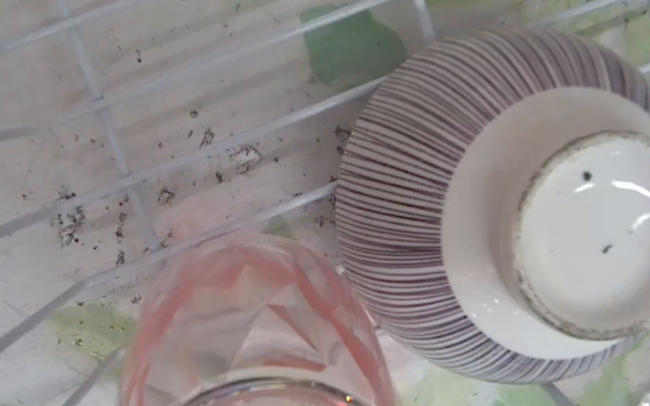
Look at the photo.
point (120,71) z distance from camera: 20cm
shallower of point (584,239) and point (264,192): point (584,239)
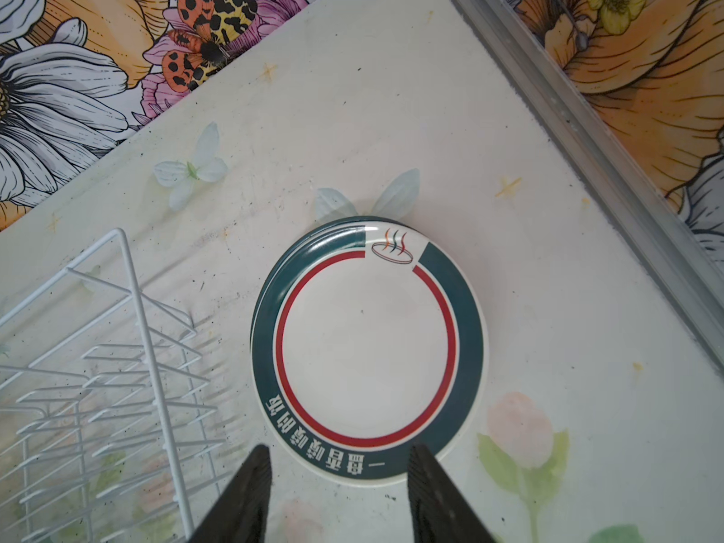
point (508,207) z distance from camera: 26cm
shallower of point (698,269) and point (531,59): point (698,269)
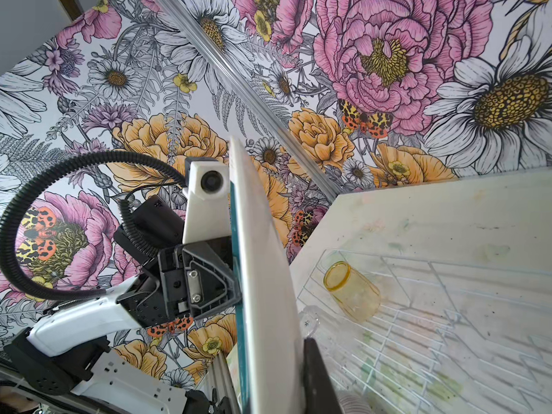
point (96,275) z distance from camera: 72cm
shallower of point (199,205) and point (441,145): point (199,205)
